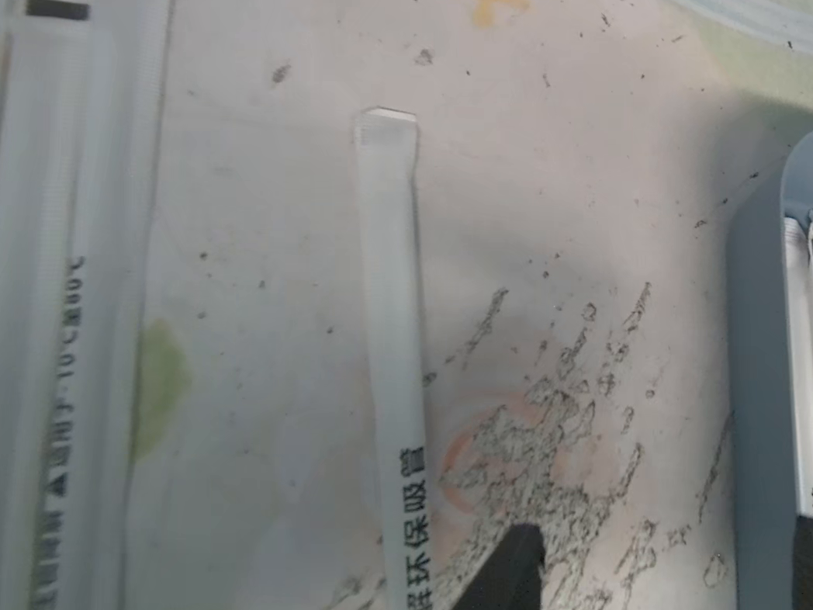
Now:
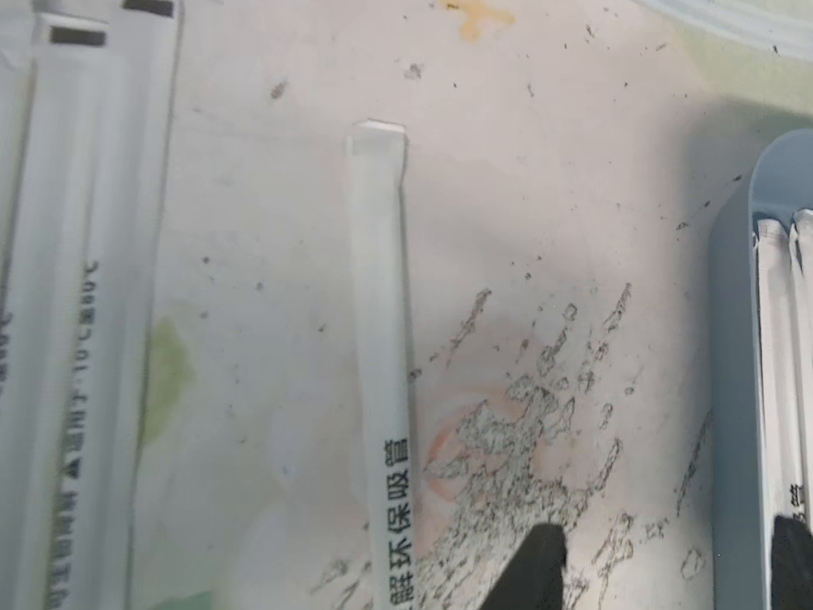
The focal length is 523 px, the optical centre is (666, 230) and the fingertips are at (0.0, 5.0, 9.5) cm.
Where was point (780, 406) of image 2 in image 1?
[801, 407]
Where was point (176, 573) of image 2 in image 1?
[175, 597]
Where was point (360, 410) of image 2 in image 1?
[372, 417]
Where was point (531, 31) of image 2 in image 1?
[545, 18]
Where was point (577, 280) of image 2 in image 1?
[596, 279]
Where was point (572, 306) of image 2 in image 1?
[591, 306]
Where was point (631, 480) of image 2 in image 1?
[652, 486]
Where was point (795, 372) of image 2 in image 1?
out of view
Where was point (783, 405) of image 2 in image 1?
[804, 407]
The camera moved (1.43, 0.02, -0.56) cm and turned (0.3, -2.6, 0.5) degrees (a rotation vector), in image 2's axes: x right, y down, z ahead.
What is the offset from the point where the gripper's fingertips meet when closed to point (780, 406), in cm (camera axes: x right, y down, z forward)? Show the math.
Match in image 1: (801, 407)
Lens distortion: small
With the camera's turn undone = (801, 407) rotated by (-0.3, 2.6, -0.5) degrees = (828, 411)
Disparity in x = 828 - 780 = 48 px
Pixels from centre = 828 - 666 = 162 px
Depth = (focal length · move right - pixels from centre · move ahead) / disparity = (523 · 1.43 - 162 · (-0.56)) / 48 = (747.89 - (-90.72)) / 48 = 838.61 / 48 = 17.5 cm
Right of the camera ≈ 3.8 cm
Down from the camera ≈ 5.5 cm
Offset = (right, down, depth) - fingertips = (3.8, 5.5, 17.5) - (0.0, 5.0, 9.5) = (3.8, 0.5, 8.0) cm
Between the fingers? no
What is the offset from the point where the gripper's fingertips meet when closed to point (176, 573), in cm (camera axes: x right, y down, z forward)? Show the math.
Match in image 1: (175, 597)
Lens distortion: small
With the camera's turn undone = (175, 597) rotated by (-0.3, 2.6, -0.5) degrees = (219, 590)
Disparity in x = 219 - 176 = 43 px
Pixels from centre = 219 - 666 = -447 px
Depth = (focal length · move right - pixels from centre · move ahead) / disparity = (523 · 1.43 - (-447) · (-0.56)) / 43 = (747.89 - 250.32) / 43 = 497.57 / 43 = 11.6 cm
Right of the camera ≈ -10.9 cm
Down from the camera ≈ 7.1 cm
Offset = (right, down, depth) - fingertips = (-10.9, 7.1, 11.6) - (0.0, 5.0, 9.5) = (-10.9, 2.1, 2.1) cm
Between the fingers? no
